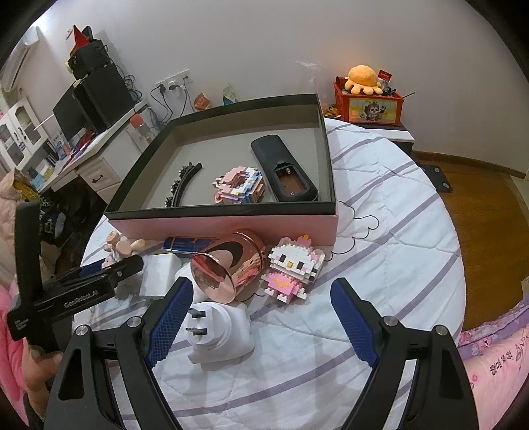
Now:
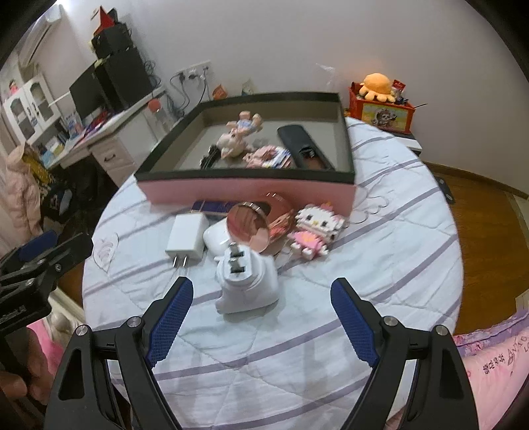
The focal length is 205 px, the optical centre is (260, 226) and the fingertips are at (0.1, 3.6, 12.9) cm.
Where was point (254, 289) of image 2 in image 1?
[222, 347]
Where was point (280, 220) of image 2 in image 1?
[252, 261]
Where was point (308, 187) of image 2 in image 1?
[281, 221]
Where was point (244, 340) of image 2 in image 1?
[223, 387]
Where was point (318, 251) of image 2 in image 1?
[296, 294]
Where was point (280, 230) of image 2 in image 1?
[253, 271]
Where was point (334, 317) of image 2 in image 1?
[313, 365]
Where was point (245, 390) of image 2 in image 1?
out of view
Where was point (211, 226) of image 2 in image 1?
[183, 266]
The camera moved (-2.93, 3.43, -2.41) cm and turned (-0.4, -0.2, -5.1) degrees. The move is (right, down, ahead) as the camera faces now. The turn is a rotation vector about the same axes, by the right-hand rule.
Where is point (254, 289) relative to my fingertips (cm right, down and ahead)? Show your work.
In image 1: (222, 347)
Lens distortion: too large to triangulate
Depth ≈ 14.8 cm
Right of the camera ≈ -0.5 cm
Down from the camera ≈ 4.7 cm
From the fingertips = (right, down, depth) - fingertips = (-0.5, 4.7, 14.8) - (0.1, 3.6, 12.9) = (-0.6, 1.1, 1.9) cm
Between the fingers? no
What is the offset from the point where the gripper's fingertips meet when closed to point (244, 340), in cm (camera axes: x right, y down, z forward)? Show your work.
In image 1: (223, 387)
Lens distortion: too large to triangulate
Depth ≈ 15.5 cm
Right of the camera ≈ -1.4 cm
Down from the camera ≈ 9.7 cm
From the fingertips = (right, down, depth) - fingertips = (-1.4, 9.7, 15.5) - (0.1, 3.6, 12.9) = (-1.5, 6.1, 2.6) cm
Between the fingers? no
